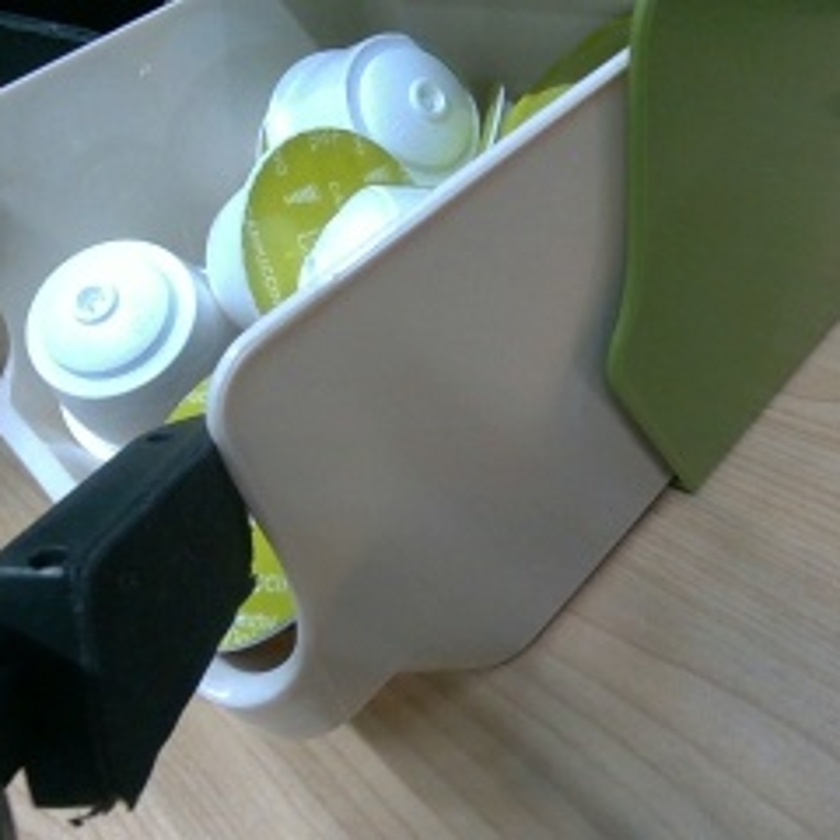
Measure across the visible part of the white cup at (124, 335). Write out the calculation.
Actual size: about 3.8 cm
Endpoints: (46, 383), (204, 286)
Size in the image = sqrt((204 - 46)^2 + (383 - 286)^2) = 185 px
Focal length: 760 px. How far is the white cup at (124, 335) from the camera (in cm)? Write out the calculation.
Depth = focal length * actual size / size in the image = 760 * 3.8 / 185 = 15.6 cm
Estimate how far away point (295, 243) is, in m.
0.151
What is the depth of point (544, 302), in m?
0.108
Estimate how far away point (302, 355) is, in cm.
8.1
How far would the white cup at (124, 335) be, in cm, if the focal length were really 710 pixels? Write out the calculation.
Depth = focal length * actual size / size in the image = 710 * 3.8 / 185 = 14.6 cm
